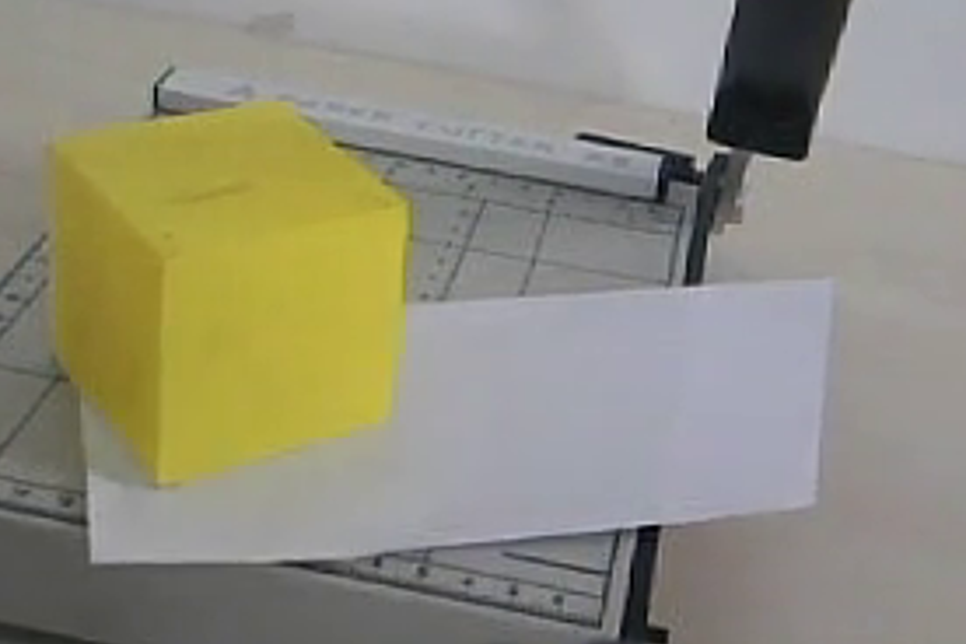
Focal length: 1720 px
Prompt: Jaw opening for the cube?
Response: Looks like 3.4 in.

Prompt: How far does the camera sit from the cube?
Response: About 14.2 in from the camera.

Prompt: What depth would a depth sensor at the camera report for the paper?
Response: I'd say 16.8 in.

